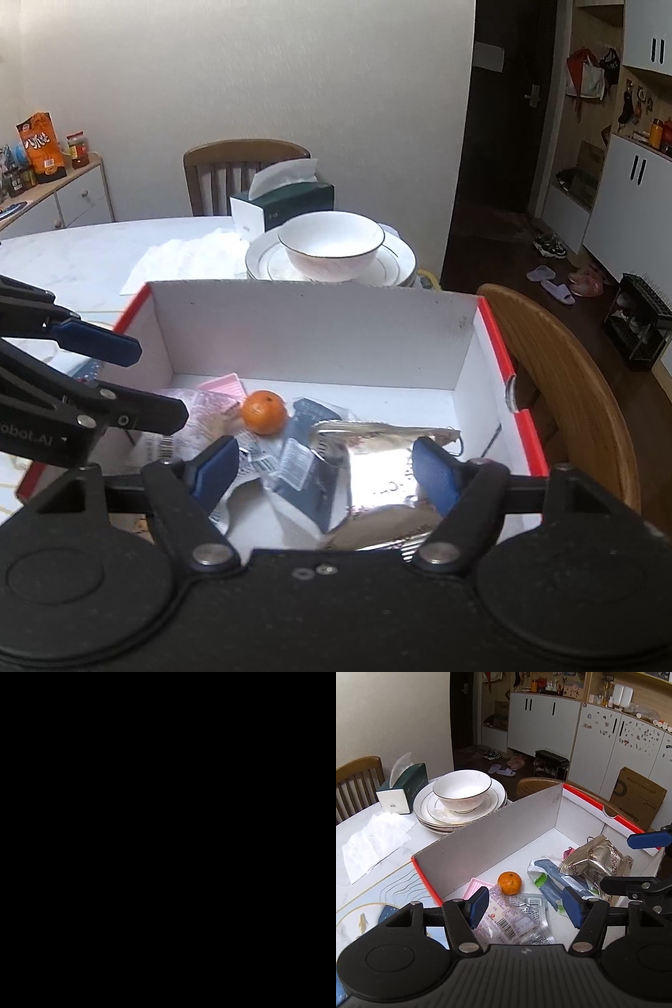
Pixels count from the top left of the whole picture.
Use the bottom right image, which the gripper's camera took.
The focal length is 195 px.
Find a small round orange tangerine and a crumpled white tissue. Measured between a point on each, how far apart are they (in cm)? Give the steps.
Small round orange tangerine: at (509, 883), depth ≈ 27.8 cm
Crumpled white tissue: at (373, 843), depth ≈ 33.2 cm
Difference across the image ≈ 32.1 cm
Depth difference = 33.2 - 27.8 = 5.4 cm
Total distance = √(difference across the image² + depth difference²) = √(32.1² + 5.4²) = 32.6 cm
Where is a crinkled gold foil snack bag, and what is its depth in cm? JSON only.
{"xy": [595, 861], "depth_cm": 24.0}
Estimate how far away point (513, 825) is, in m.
0.30
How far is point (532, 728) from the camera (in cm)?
199.3
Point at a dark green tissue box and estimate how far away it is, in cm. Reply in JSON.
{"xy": [404, 788], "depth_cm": 36.6}
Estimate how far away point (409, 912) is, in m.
0.08
